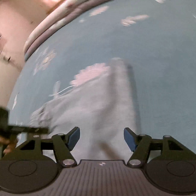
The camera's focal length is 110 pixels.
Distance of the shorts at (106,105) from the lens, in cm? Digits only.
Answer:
23
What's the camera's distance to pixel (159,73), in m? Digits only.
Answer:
0.21
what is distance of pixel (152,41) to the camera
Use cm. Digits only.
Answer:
26
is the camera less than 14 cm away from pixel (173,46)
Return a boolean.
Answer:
False
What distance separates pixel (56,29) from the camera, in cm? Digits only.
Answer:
88
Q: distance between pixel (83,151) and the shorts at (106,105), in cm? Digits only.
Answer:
10
